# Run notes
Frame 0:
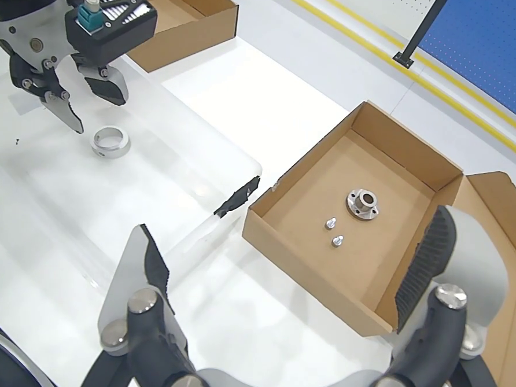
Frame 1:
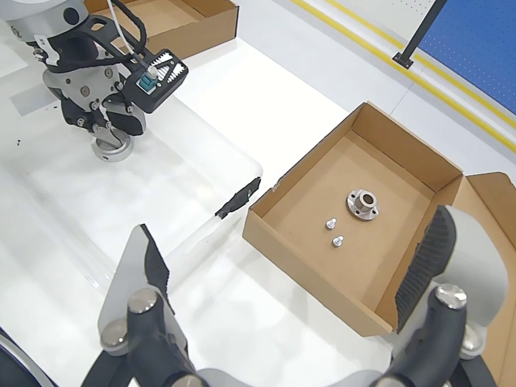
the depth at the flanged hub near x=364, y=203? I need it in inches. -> 17.1
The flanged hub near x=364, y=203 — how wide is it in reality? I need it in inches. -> 1.9
